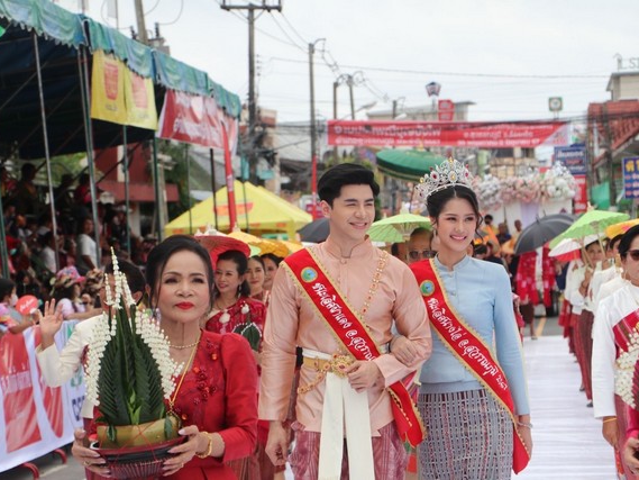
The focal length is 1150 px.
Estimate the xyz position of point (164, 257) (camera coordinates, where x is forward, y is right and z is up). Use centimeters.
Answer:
(381, -51, -6)

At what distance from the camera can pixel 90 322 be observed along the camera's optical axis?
217 inches

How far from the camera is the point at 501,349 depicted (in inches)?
194

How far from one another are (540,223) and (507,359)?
48.4 feet

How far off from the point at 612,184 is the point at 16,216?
1444 inches

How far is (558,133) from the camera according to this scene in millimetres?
34913

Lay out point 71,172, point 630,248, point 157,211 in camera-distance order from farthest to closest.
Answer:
point 71,172 > point 157,211 > point 630,248

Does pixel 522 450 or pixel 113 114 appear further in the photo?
pixel 113 114

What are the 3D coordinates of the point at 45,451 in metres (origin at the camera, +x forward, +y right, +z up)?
(8.79, -2.09, -1.61)

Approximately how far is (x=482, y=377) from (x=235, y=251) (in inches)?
98.2

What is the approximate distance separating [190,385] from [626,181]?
26.4 meters

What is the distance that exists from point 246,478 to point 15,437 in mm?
3111

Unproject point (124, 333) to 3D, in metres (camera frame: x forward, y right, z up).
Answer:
(3.44, -0.58, -0.28)

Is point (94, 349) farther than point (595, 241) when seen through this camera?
No

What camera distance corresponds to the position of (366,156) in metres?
59.0

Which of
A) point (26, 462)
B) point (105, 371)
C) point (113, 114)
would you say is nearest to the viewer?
point (105, 371)

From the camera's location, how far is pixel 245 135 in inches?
1367

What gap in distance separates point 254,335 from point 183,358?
2960 mm

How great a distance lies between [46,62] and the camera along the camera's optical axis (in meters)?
12.7

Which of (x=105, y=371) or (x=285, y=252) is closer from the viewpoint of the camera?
(x=105, y=371)

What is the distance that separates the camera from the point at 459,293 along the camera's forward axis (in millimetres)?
4911

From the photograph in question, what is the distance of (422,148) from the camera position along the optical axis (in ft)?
110

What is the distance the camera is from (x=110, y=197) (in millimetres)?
21080
